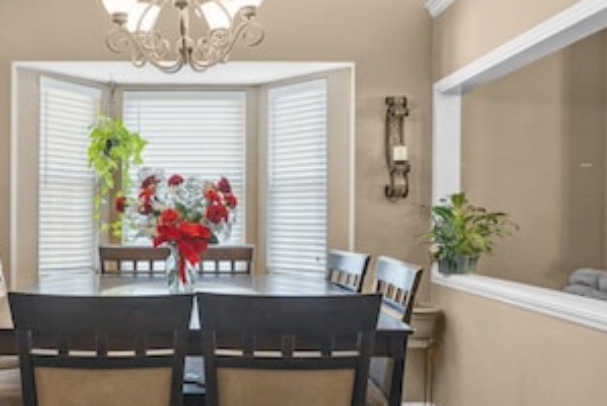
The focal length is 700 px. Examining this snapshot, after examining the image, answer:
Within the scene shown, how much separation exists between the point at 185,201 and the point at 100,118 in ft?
7.09

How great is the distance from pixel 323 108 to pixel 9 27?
2082 millimetres

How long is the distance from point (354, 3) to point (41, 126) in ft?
7.04

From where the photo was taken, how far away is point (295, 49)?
14.7 ft

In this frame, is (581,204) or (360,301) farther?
(581,204)

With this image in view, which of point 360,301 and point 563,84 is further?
point 563,84

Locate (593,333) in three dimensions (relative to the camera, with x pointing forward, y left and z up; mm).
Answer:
(2792, -1046, -484)

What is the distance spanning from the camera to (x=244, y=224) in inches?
197

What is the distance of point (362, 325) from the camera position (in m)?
1.81

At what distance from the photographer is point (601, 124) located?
4.85 metres

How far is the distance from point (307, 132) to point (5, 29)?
207 centimetres

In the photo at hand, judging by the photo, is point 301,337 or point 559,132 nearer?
point 301,337

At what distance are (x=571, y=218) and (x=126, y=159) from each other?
2916 mm

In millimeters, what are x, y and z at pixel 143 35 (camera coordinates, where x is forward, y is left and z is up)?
(3087, 719, 749)

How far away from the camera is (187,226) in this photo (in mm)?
2659

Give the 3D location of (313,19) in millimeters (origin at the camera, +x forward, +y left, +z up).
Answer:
(4497, -46, 1147)

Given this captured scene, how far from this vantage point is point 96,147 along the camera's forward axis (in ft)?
14.9

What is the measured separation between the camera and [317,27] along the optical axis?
450 cm

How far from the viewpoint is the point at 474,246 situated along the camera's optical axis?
4.02 meters

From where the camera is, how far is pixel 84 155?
4731mm

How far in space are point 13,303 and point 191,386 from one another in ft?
2.44
